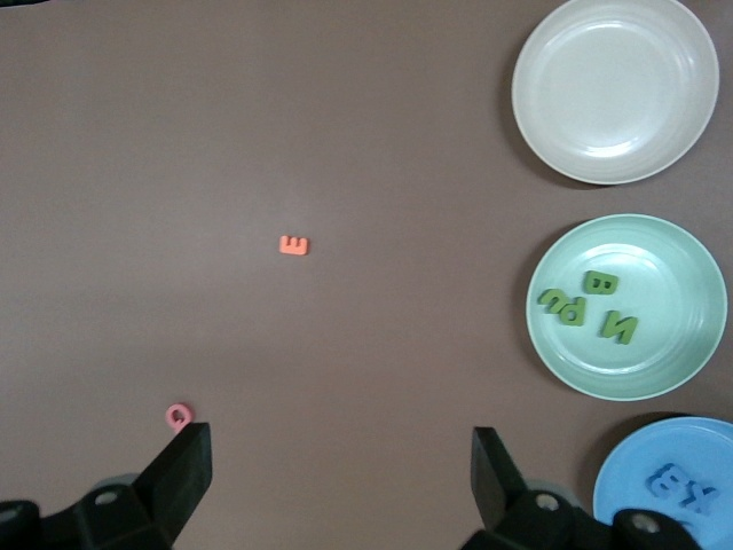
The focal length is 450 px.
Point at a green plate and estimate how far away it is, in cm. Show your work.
Position in the image: (670, 287)
Edges: (626, 214), (626, 400)
Apparent size = 400 - 214 = 186 px
Physical size: about 19.8 cm
Distance from the camera = focal length * physical size / apparent size = 450 * 19.8 / 186 = 47.9 cm
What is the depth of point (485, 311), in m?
0.51
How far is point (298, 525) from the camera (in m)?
0.56
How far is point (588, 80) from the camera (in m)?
0.47
